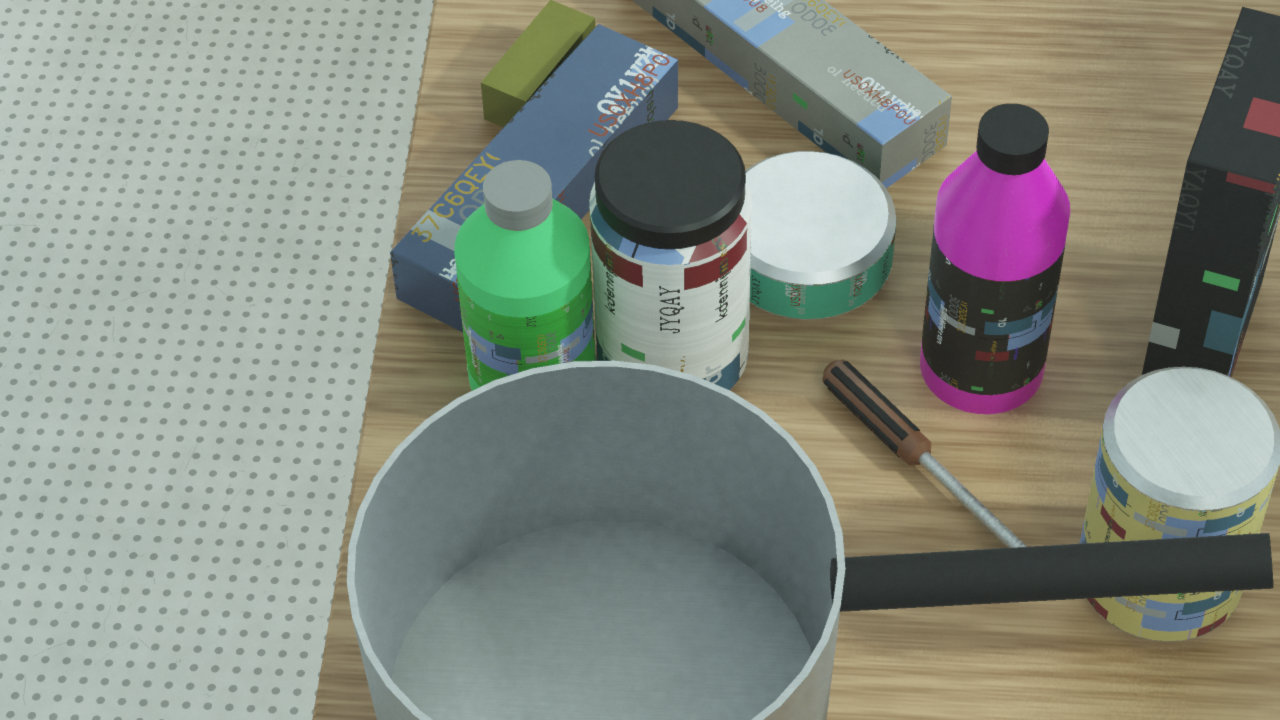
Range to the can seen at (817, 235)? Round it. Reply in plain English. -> 128 centimeters.
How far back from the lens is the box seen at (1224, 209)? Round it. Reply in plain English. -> The box seen at (1224, 209) sits about 114 centimeters away.
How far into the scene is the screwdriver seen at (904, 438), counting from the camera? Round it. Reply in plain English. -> 123 centimeters.
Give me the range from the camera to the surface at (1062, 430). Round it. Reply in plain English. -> The surface at (1062, 430) sits about 125 centimeters away.
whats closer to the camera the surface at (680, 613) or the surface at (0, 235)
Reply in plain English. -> The surface at (680, 613) is the nearer one.
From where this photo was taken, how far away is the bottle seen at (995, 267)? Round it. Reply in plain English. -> Roughly 118 centimeters from the viewpoint.
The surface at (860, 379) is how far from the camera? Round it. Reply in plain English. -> Close to 126 centimeters.
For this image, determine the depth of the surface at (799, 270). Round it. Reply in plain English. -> That's 127 centimeters.
